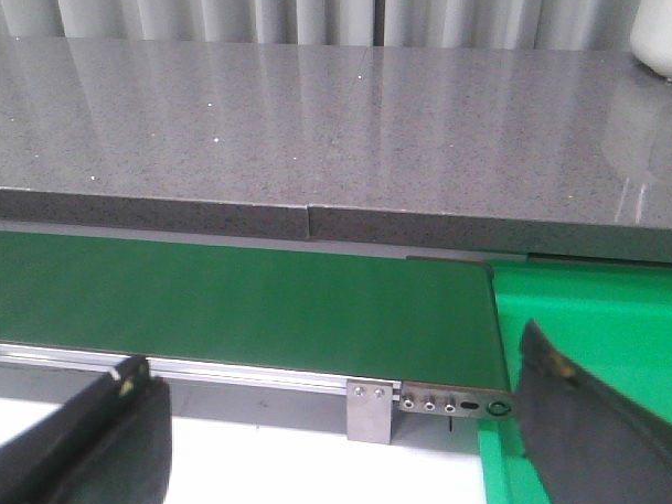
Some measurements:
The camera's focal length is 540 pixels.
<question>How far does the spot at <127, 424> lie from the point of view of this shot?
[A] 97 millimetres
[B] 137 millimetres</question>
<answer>[A]</answer>
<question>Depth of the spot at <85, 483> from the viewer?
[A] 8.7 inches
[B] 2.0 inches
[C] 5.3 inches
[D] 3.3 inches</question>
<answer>[D]</answer>
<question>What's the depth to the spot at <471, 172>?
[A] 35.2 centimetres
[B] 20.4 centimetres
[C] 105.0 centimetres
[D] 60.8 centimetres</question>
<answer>[D]</answer>
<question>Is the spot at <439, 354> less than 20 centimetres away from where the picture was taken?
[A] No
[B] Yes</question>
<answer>[A]</answer>
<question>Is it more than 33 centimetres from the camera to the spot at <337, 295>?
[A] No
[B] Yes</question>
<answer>[B]</answer>
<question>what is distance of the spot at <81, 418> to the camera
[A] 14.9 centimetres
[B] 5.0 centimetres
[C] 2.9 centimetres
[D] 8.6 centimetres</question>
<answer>[D]</answer>
